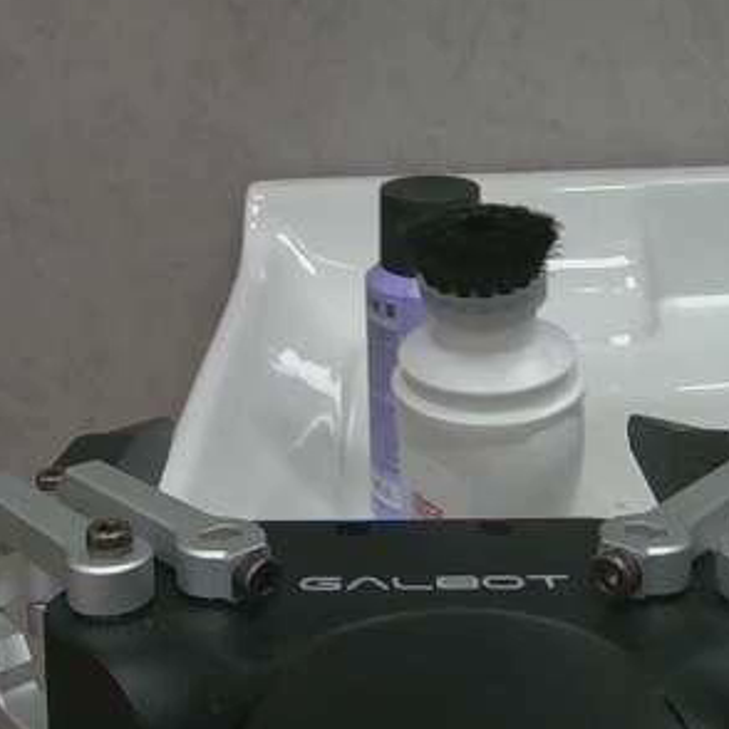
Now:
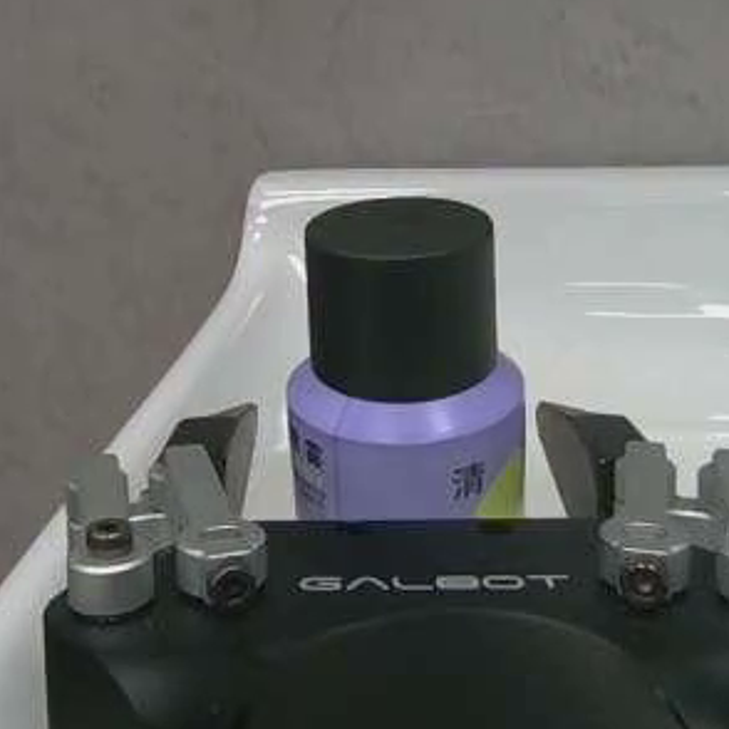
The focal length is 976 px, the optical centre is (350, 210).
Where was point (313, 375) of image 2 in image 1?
[382, 274]
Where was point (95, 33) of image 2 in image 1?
[120, 79]
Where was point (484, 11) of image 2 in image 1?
[413, 64]
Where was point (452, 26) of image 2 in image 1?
[390, 74]
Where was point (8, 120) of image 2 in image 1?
[45, 145]
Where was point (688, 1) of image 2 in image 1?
[551, 58]
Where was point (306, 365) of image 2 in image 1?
[375, 271]
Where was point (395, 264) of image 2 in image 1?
[433, 208]
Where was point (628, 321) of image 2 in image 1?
hidden
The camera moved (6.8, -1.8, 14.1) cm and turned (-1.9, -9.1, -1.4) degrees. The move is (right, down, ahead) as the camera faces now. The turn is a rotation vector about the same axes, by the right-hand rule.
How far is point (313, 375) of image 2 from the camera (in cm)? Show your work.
Match in image 1: (382, 274)
Lens distortion: small
Corrected for the turn = (382, 274) rotated by (1.9, 9.1, 1.4) degrees = (538, 245)
Parallax in x = 538 - 313 = 225 px
Pixels from centre = 538 - 350 = 188 px
Depth = (focal length × move right - pixels from centre × move ahead) / parallax = (976 × 6.8 - 188 × 14.1) / 225 = (6636.8 - 2650.8) / 225 = 3986 / 225 = 17.7 cm
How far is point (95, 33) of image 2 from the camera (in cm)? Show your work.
Match in image 1: (120, 79)
Lens distortion: small
Corrected for the turn = (120, 79) rotated by (1.9, 9.1, 1.4) degrees = (282, 46)
Parallax in x = 282 - 95 = 187 px
Pixels from centre = 282 - 350 = -68 px
Depth = (focal length × move right - pixels from centre × move ahead) / parallax = (976 × 6.8 - (-68) × 14.1) / 187 = (6636.8 - (-958.8)) / 187 = 7595.6 / 187 = 40.6 cm
